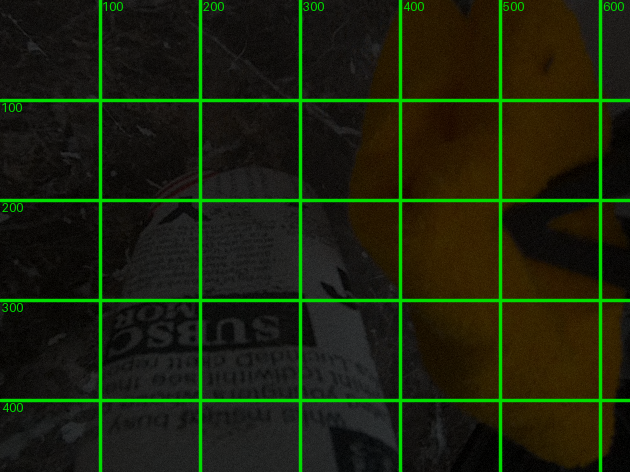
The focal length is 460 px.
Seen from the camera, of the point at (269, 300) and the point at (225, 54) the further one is the point at (225, 54).
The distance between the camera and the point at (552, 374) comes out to 0.15 metres.
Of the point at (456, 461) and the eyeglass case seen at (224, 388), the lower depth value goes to the eyeglass case seen at (224, 388).
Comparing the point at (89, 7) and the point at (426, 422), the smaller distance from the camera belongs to the point at (89, 7).
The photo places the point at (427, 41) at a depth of 0.15 metres.
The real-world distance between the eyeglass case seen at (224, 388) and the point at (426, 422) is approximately 0.25 metres.
